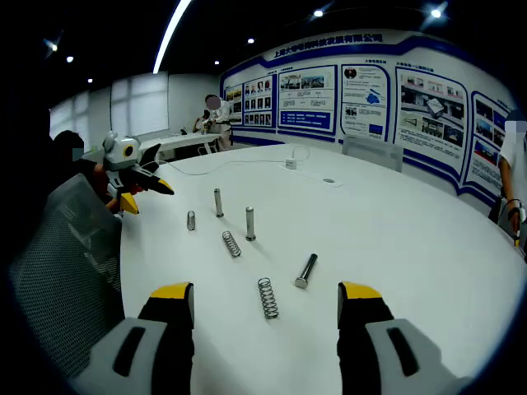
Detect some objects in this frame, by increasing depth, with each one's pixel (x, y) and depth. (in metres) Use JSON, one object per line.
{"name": "metal spring", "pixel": [270, 308], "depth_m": 0.168}
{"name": "metal pin", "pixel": [301, 281], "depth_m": 0.194}
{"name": "metal spring", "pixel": [233, 247], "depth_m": 0.254}
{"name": "metal pin", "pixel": [250, 236], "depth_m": 0.279}
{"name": "metal pin", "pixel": [191, 215], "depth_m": 0.328}
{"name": "white power adapter", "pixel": [291, 163], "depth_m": 0.634}
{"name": "gray mesh chair", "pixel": [386, 155], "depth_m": 0.887}
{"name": "white information board", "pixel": [365, 88], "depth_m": 1.547}
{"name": "white information board", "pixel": [307, 100], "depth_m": 2.300}
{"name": "white information board", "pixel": [258, 95], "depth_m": 3.079}
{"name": "white information board", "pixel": [233, 95], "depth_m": 3.758}

